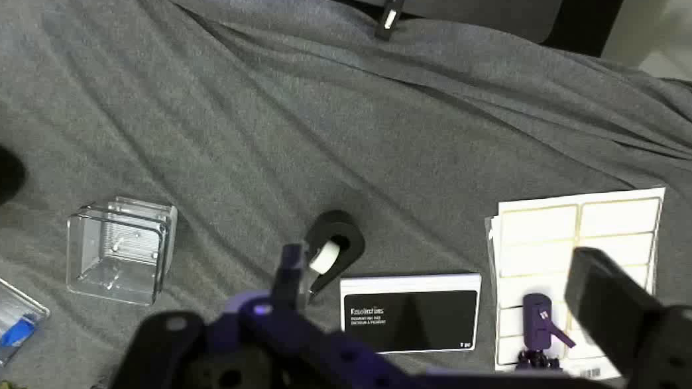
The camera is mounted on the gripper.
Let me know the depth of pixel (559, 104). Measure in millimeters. 595
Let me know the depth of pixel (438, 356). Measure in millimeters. 726
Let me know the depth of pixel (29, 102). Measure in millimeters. 592
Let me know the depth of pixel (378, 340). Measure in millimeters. 704
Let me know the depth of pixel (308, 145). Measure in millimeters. 614
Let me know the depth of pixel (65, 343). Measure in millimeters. 708
